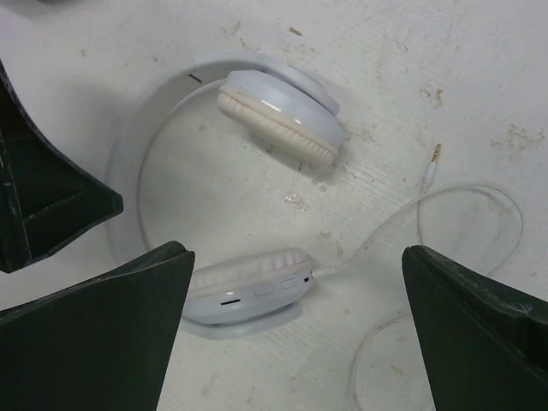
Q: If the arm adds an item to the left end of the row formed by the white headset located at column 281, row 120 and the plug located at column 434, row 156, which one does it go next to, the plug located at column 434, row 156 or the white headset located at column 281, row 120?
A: The white headset
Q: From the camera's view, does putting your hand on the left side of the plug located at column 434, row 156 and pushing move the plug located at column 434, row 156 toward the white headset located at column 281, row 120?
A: No
